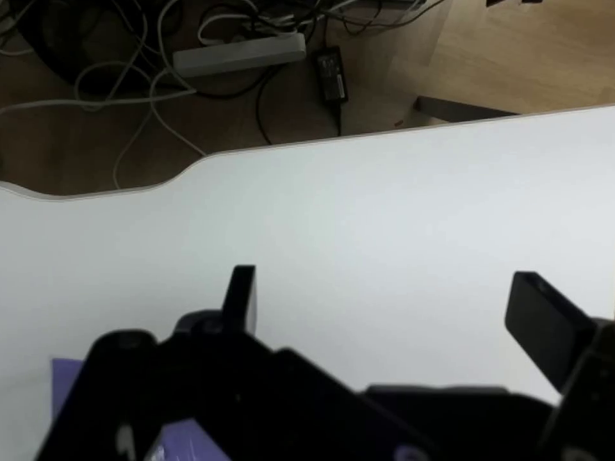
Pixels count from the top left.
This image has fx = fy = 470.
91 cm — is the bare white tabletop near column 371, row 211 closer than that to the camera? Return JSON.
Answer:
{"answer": true}
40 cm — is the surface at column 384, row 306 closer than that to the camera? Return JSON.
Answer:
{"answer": false}
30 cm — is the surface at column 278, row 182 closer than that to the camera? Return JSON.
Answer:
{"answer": false}
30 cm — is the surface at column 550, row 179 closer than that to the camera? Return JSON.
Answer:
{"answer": false}
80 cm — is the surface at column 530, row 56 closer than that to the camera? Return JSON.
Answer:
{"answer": false}
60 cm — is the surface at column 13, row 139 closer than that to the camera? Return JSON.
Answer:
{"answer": false}
